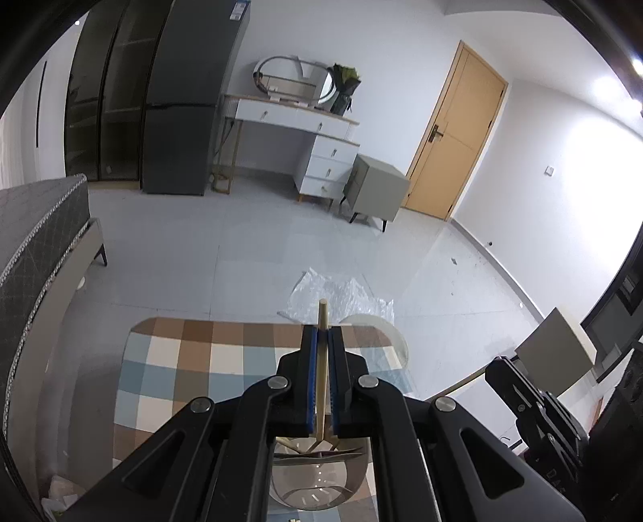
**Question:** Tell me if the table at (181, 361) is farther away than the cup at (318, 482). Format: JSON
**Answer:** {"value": true}

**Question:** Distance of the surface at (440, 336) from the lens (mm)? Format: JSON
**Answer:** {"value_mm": 1175}

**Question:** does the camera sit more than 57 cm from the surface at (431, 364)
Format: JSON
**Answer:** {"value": true}

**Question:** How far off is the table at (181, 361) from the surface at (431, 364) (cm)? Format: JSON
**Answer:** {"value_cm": 102.1}

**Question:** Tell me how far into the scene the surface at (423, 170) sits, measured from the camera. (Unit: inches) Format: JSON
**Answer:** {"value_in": 93.3}

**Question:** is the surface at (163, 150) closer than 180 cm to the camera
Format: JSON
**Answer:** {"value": true}

